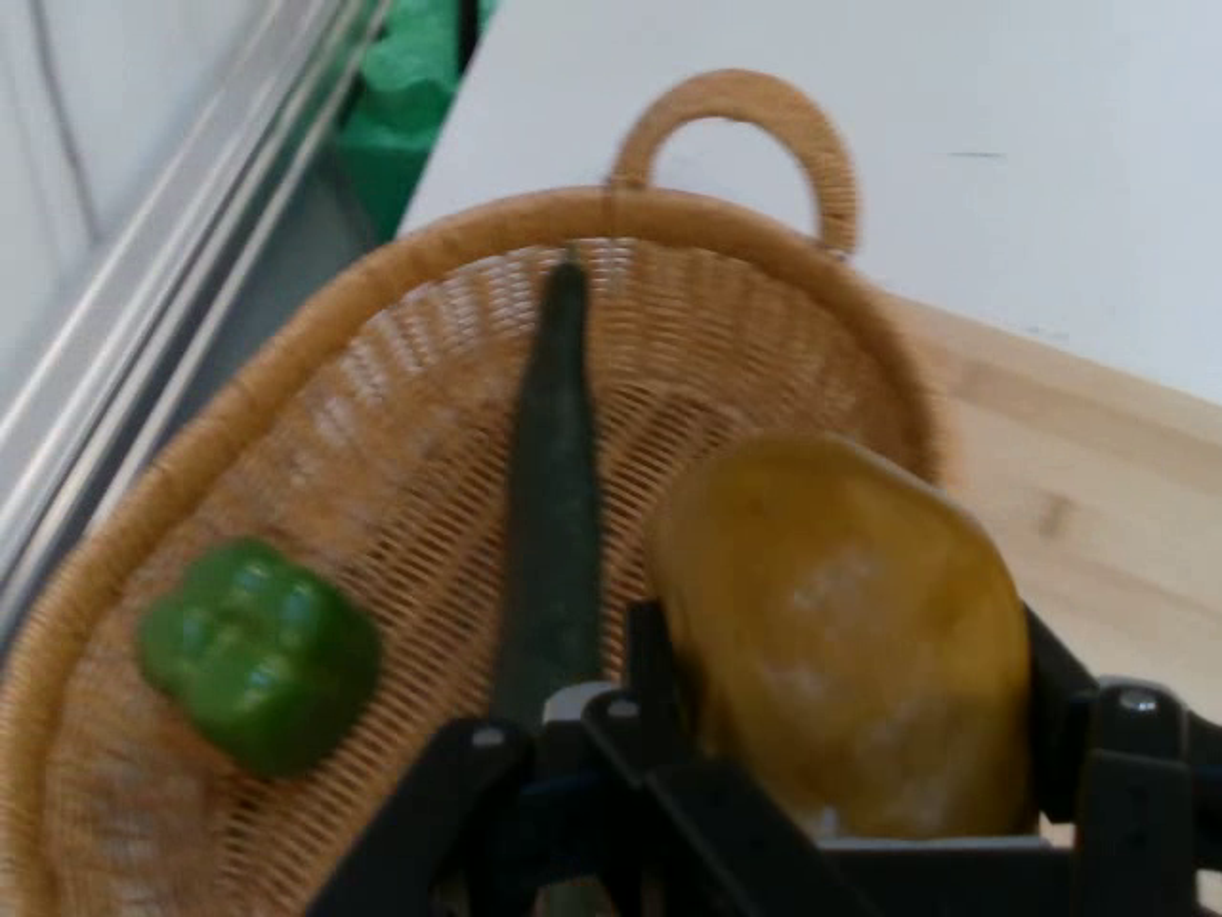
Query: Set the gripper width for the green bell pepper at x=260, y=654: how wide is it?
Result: 81 millimeters
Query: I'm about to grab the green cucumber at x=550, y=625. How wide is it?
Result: 35 millimeters
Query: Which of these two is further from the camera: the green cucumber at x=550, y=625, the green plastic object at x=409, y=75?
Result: The green plastic object
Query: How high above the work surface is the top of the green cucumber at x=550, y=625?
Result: 77 millimeters
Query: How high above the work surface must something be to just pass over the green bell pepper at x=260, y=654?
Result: 83 millimeters
